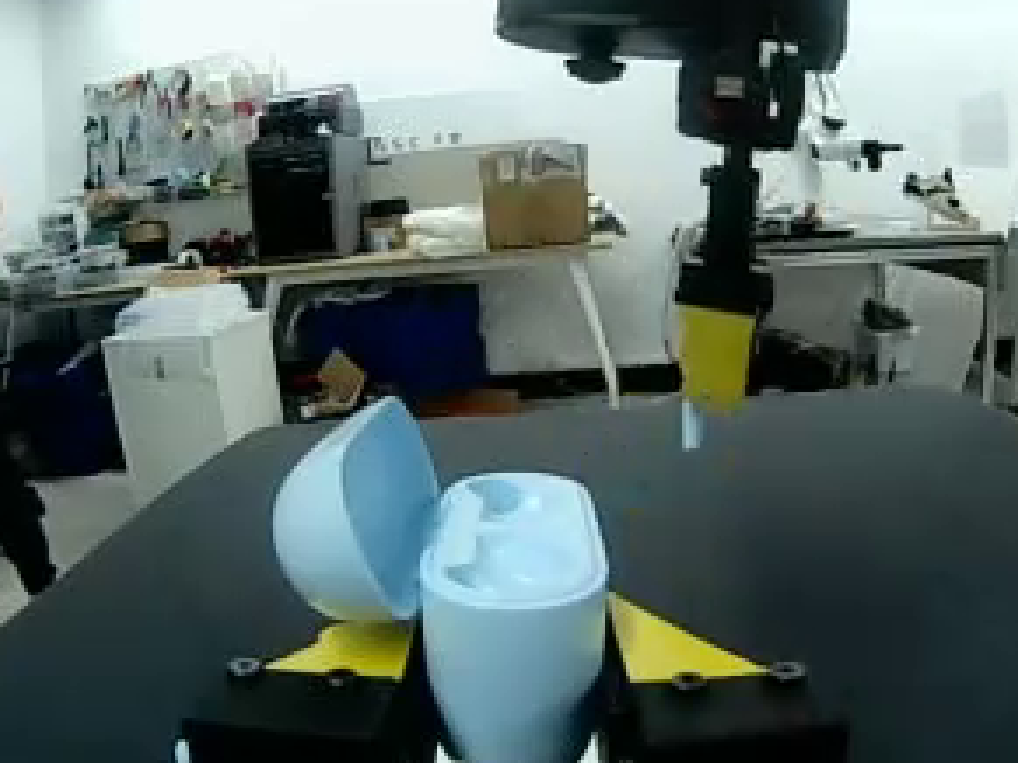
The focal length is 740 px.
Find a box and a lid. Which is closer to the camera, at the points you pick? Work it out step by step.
Box: pixel (533, 180), depth ≈ 238.8 cm
Lid: pixel (355, 509), depth ≈ 9.7 cm
Depths: 9.7 < 238.8
Closer to the camera: lid
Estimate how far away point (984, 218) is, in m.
2.235
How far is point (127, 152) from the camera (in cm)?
314.1
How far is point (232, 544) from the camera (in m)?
0.440
